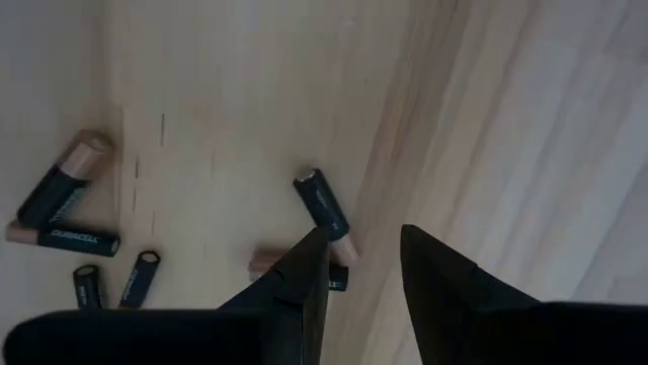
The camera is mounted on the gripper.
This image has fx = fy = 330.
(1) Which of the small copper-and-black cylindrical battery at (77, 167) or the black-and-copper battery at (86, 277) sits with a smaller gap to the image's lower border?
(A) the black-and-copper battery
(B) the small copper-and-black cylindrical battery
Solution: (A) the black-and-copper battery
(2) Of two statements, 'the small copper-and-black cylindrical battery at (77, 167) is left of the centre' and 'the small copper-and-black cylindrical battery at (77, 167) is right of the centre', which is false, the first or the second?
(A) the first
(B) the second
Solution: (B) the second
